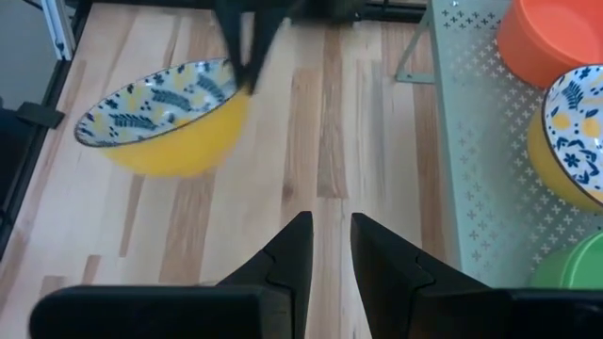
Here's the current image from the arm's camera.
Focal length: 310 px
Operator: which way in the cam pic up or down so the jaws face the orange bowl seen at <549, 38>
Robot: up
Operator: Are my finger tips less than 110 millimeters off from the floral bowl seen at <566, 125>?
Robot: nope
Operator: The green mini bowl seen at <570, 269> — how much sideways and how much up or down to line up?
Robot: 162 millimeters right, then 72 millimeters down
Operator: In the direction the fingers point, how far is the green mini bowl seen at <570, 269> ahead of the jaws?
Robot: 66 millimeters
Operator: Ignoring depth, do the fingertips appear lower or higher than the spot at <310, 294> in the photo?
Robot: higher
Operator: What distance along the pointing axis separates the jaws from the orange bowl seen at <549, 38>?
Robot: 176 millimeters
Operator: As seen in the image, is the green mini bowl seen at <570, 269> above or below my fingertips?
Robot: below
